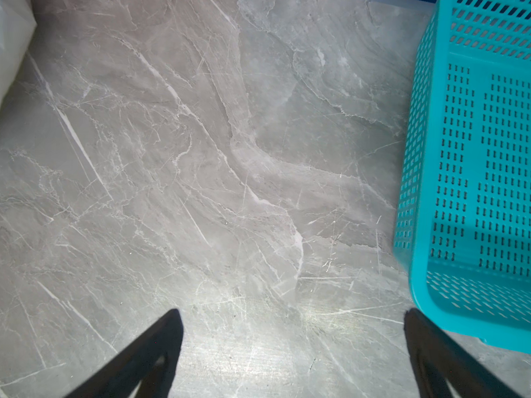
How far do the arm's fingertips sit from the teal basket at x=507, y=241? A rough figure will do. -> 0.34 m.
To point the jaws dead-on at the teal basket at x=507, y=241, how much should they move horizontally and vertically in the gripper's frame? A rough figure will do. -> Right by 0.28 m; down by 0.09 m.
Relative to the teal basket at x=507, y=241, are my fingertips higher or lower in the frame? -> Lower.
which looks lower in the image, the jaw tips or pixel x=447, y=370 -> Pixel x=447, y=370.
